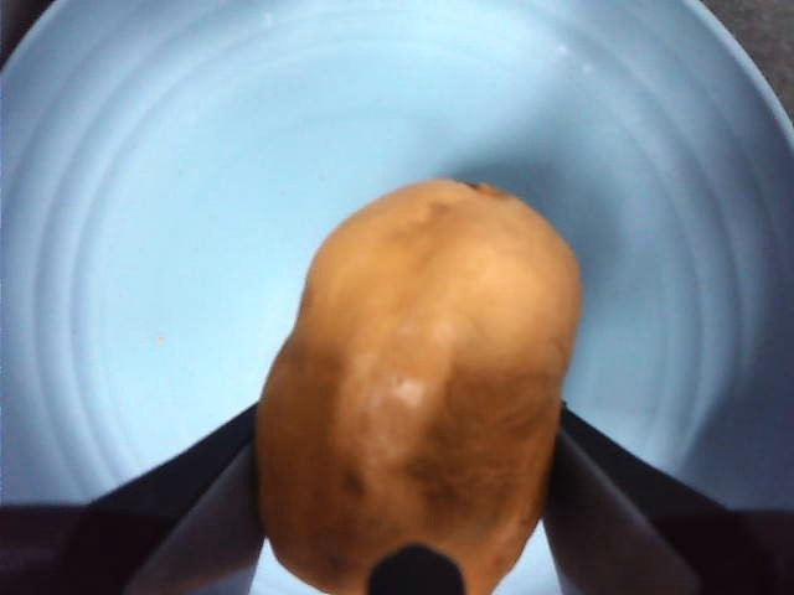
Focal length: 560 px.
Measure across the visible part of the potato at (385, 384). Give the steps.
True size ≈ 4.9 cm
Edges: (274, 363), (559, 418)
Apparent size = √((559 − 274)² + (418 − 363)²) = 290 px
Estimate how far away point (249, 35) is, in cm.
13.1
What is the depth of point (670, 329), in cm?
13.2
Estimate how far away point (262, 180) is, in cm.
14.4
